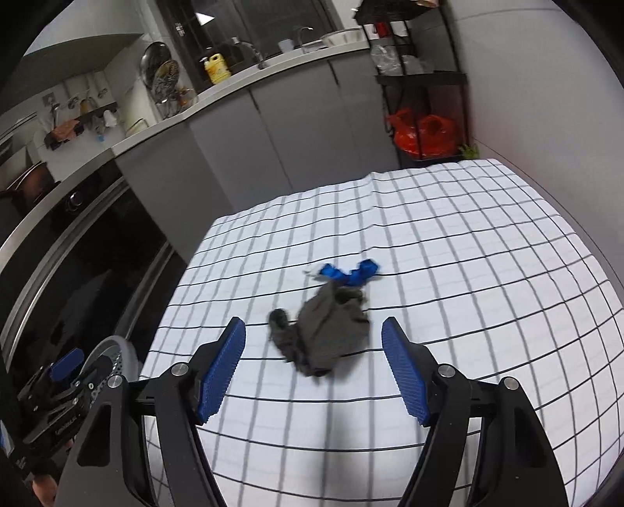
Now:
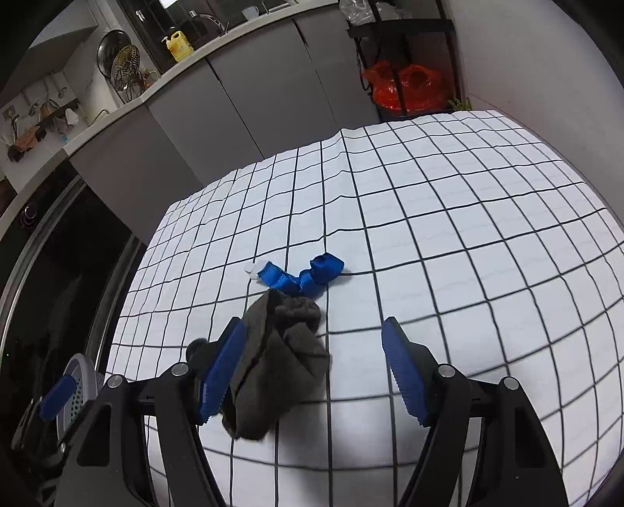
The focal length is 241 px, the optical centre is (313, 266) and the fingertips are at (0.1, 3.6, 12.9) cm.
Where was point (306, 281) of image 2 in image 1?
[354, 276]
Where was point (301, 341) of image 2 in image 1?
[354, 309]
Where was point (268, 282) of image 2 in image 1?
[329, 275]
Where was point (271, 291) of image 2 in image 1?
[332, 280]
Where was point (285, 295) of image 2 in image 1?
[341, 284]
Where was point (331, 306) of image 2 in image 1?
[370, 293]
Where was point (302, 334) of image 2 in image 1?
[355, 305]
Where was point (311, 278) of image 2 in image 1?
[358, 274]
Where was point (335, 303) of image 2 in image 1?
[373, 291]
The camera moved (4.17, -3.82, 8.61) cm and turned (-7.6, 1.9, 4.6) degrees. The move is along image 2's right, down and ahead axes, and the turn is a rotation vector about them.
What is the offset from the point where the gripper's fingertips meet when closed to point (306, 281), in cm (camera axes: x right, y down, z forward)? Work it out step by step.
In image 1: (354, 276)
Lens distortion: small
With the camera's turn undone = (354, 276) rotated by (7.6, -1.9, -4.6) degrees = (345, 241)
Disparity in y = 241 − 281 = -40 px
Pixels from centre = 241 − 266 = -25 px
Depth = (focal length × move down − pixels from centre × move ahead) ÷ disparity = (241 × (-3.82) − (-25) × 8.61) ÷ (-40) = (-920.62 − (-215.25)) ÷ (-40) = -705.37 ÷ (-40) = 17.6 cm
Right of the camera = (x − centre x) × depth ÷ focal length = (306 − 313) × 17.6 ÷ 241 = -0.5 cm
Down from the camera = (y − centre y) × depth ÷ focal length = (281 − 266) × 17.6 ÷ 241 = 1.1 cm
From the fingertips = (right, down, depth) − fingertips = (-0.5, 1.1, 17.6) − (0.1, 3.6, 12.9) = (-0.6, -2.5, 4.7) cm
Between the fingers? no
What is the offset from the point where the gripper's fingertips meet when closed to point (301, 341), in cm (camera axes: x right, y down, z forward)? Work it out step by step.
In image 1: (354, 309)
Lens distortion: small
With the camera's turn undone = (354, 309) rotated by (7.6, -1.9, -4.6) degrees = (347, 273)
Disparity in y = 273 − 341 = -68 px
Pixels from centre = 273 − 266 = 7 px
Depth = (focal length × move down − pixels from centre × move ahead) ÷ disparity = (241 × (-3.82) − 7 × 8.61) ÷ (-68) = (-920.62 − 60.27) ÷ (-68) = -980.89 ÷ (-68) = 14.4 cm
Right of the camera ≈ -0.8 cm
Down from the camera ≈ 4.7 cm
From the fingertips = (right, down, depth) − fingertips = (-0.8, 4.7, 14.4) − (0.1, 3.6, 12.9) = (-0.9, 1.1, 1.5) cm
Between the fingers? maybe
